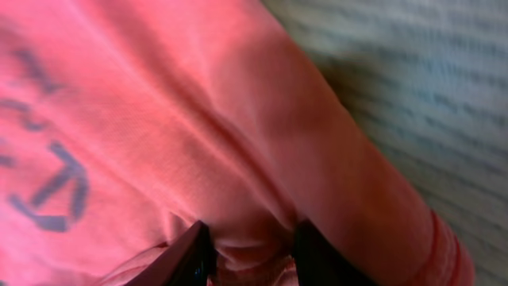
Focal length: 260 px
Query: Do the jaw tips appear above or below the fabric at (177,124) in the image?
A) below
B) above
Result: A
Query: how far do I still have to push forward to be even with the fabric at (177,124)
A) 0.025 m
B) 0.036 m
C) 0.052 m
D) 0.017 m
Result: B
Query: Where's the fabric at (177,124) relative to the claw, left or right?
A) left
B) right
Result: A
